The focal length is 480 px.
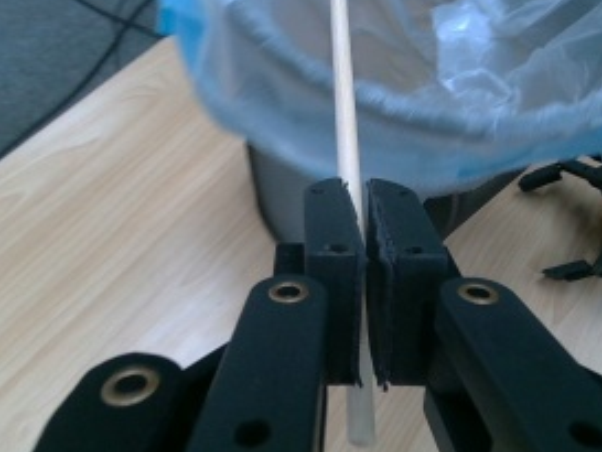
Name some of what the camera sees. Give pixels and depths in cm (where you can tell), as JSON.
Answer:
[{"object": "bag", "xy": [475, 65], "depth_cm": 30.8}, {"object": "stick", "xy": [342, 87]}]

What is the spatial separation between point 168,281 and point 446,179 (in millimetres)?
283

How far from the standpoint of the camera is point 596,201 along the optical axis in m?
0.490

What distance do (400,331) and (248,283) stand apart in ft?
1.145

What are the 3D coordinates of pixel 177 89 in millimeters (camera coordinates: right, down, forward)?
(-128, -142, 504)

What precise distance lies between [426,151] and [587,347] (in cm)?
34.3

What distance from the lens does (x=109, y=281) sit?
41.9cm

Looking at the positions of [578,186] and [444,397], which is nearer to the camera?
[444,397]

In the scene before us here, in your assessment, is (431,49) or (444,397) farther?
(431,49)

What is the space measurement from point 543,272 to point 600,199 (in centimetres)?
12.3

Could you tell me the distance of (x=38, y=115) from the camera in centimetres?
118.5

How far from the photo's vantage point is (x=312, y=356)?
0.062 metres

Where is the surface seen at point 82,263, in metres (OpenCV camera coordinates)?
(-0.188, 0.033, 0.423)

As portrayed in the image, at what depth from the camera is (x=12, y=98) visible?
120.0cm

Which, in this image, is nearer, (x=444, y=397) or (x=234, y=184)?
(x=444, y=397)

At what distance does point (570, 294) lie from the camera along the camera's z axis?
0.446m

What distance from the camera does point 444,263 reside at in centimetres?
8.1

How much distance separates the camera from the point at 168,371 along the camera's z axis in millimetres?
63
